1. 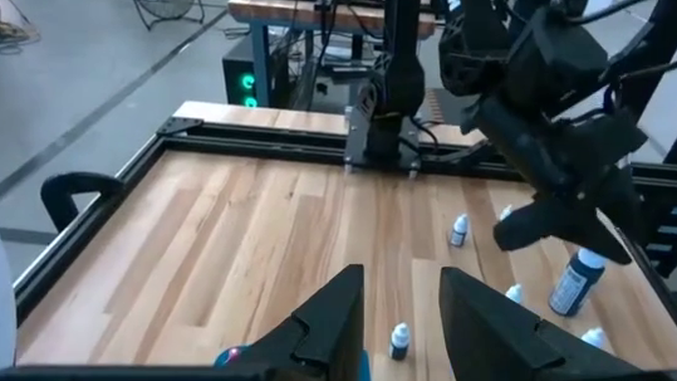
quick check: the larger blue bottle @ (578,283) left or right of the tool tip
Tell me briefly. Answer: From what I can see, right.
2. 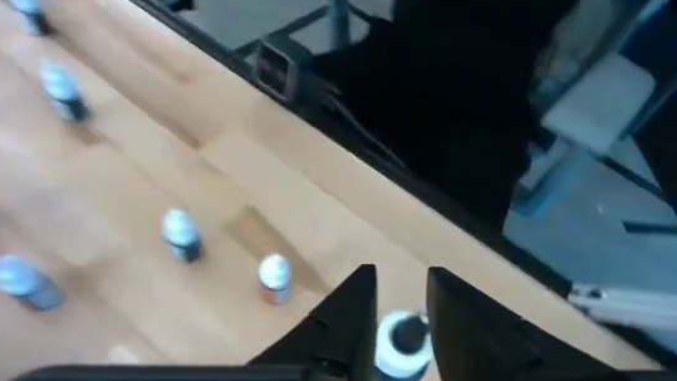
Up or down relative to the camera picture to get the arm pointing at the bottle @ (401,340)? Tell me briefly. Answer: Down, in the camera frame.
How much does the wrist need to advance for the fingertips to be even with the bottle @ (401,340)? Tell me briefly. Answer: 5.1 cm or so.
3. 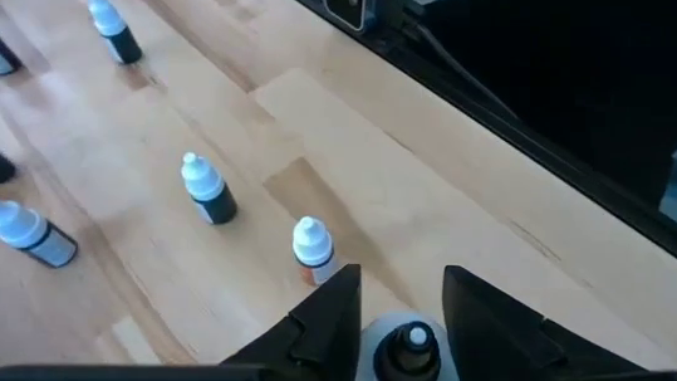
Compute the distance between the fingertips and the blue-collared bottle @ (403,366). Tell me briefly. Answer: Around 2.1 cm, I'd say.
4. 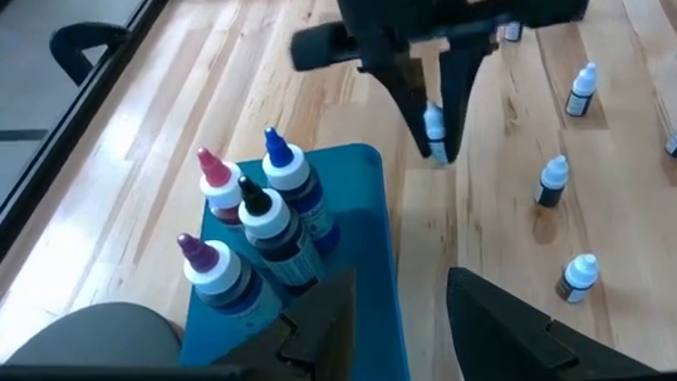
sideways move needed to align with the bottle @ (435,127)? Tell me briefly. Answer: About 3.3 cm to the right.
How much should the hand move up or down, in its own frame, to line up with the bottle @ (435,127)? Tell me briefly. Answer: A correction of 1.7 cm up.
